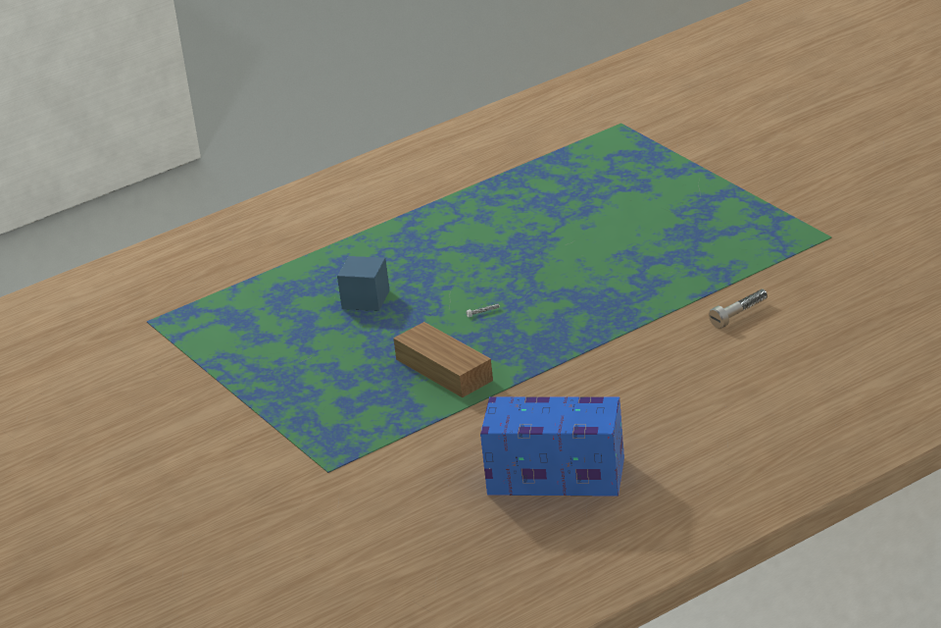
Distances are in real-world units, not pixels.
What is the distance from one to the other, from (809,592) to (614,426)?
54.86 inches

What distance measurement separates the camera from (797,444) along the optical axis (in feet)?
7.721

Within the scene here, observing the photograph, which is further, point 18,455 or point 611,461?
point 18,455

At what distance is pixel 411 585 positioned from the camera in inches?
87.55

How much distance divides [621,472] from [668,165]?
60.9 centimetres

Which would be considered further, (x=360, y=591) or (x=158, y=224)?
(x=158, y=224)

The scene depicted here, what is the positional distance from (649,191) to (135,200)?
220.3cm

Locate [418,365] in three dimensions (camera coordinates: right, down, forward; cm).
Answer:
(-5.4, 5.3, 251.7)

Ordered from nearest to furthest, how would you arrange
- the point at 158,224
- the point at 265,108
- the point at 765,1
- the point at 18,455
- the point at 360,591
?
the point at 360,591 < the point at 18,455 < the point at 765,1 < the point at 158,224 < the point at 265,108

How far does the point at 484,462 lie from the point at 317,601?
21.5 centimetres

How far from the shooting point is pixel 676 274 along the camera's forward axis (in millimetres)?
2638

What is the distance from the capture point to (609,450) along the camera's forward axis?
2282mm

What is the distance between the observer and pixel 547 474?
2307mm

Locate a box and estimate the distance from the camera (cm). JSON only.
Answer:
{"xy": [553, 445], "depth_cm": 228.8}

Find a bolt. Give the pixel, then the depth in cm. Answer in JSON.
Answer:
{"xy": [724, 314], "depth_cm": 252.8}

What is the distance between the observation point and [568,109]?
2995 mm

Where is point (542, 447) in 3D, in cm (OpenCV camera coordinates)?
(6.7, 12.5, 229.1)

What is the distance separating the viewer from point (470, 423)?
2.436m

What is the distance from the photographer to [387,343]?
2.575 metres
